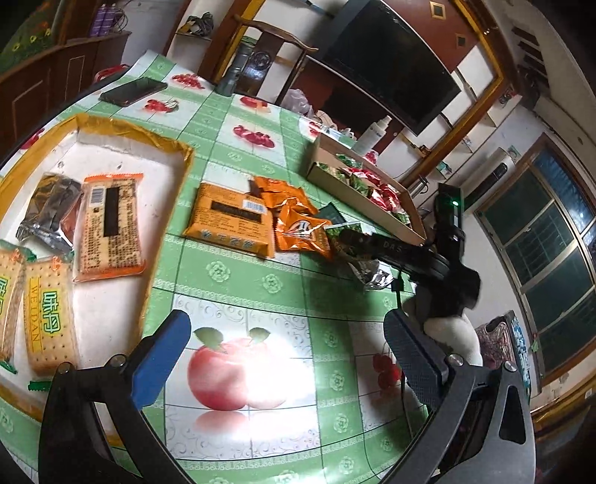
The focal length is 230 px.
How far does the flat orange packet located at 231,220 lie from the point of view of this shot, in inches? 9
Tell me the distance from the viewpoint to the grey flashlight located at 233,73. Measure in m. 0.44
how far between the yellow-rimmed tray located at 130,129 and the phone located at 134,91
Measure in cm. 22
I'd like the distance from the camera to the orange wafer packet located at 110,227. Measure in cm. 15
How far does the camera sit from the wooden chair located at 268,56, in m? 0.84
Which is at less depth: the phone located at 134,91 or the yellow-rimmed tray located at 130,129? yellow-rimmed tray
